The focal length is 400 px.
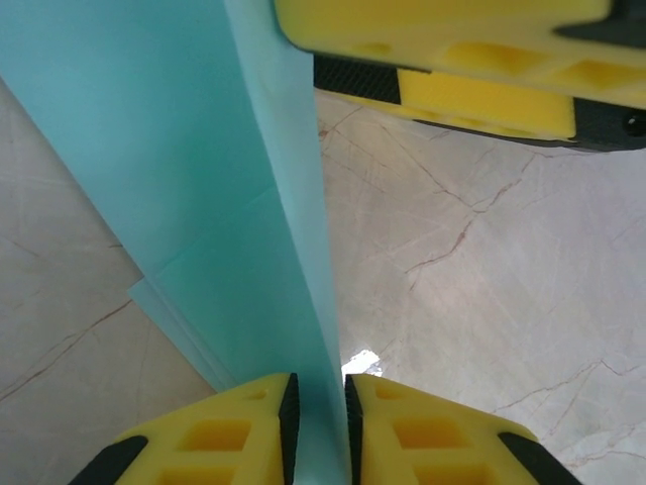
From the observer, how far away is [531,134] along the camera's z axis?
0.094m

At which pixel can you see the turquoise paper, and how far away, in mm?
(202, 202), 85 mm

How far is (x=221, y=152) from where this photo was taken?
0.086m

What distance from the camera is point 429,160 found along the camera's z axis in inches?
4.52

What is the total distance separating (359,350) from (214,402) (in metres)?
0.043

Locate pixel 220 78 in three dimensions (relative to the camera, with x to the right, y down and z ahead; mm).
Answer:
(-21, -36, 85)

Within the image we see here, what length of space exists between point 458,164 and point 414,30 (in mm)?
86

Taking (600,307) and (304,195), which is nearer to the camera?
(304,195)

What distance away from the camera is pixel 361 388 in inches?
3.10

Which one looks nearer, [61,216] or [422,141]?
[61,216]

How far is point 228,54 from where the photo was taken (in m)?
0.085

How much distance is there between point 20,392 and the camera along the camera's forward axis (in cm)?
7.2

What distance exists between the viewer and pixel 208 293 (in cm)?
8.6

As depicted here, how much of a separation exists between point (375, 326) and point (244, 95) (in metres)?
0.066

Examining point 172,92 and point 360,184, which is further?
point 360,184

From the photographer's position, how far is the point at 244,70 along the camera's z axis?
0.087 m

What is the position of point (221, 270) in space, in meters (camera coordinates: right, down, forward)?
(-0.021, 0.006, 0.087)

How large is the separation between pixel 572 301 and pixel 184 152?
144 millimetres
